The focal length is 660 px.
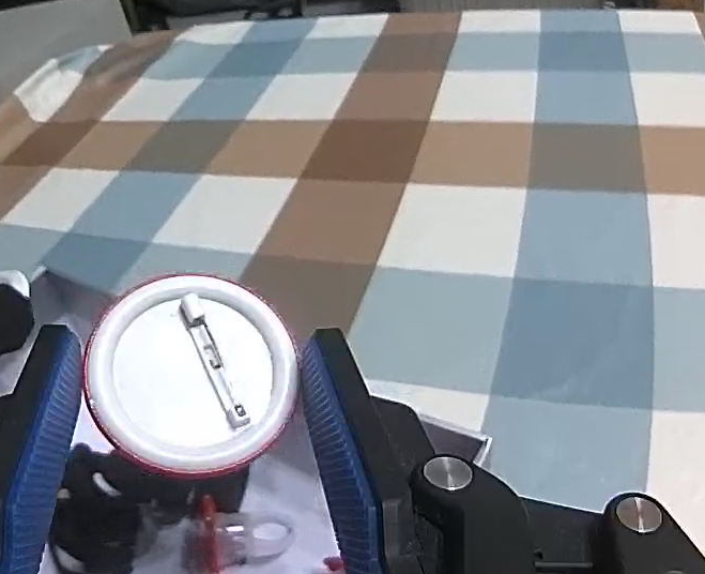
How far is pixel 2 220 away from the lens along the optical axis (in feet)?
1.279

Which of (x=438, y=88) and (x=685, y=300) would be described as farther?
(x=438, y=88)

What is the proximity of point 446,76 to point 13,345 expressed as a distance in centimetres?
34.4

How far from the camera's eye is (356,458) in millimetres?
87

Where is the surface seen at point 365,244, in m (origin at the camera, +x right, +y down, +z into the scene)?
(0.006, -0.020, 0.320)

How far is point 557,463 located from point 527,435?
0.054 ft

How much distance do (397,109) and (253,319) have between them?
0.301m

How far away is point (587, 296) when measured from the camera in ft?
0.892

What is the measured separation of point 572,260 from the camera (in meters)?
0.289

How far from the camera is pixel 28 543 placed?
0.238ft

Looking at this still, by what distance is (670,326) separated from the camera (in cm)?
25.1

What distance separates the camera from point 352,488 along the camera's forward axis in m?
0.085

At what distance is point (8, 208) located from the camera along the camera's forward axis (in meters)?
0.399

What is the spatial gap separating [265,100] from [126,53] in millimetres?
189

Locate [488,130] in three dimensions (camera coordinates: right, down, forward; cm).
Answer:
(8.1, -8.7, 37.2)

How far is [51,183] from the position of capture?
0.412 metres

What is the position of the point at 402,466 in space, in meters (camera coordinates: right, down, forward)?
(0.007, 0.024, 0.086)

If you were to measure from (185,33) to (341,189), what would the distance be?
1.036ft

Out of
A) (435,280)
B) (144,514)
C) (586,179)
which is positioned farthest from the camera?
(586,179)

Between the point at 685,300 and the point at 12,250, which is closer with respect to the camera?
the point at 685,300

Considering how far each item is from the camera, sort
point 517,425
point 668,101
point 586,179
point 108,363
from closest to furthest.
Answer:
1. point 108,363
2. point 517,425
3. point 586,179
4. point 668,101

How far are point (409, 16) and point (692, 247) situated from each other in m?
0.329

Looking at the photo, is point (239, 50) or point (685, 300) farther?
point (239, 50)
